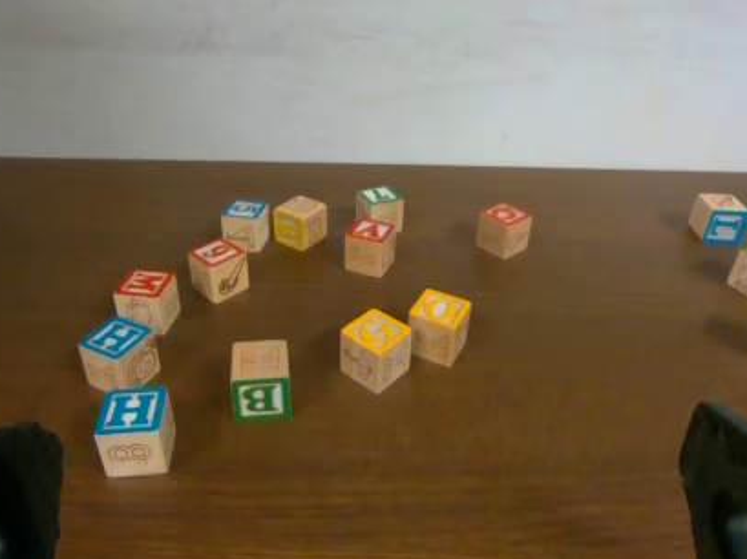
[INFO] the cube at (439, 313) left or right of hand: right
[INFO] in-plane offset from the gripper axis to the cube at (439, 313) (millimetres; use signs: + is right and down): 51, 121
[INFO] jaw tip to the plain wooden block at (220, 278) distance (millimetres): 314
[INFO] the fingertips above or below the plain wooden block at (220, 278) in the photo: below
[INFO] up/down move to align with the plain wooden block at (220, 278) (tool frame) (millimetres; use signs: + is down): 125
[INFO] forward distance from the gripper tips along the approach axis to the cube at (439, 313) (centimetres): 23
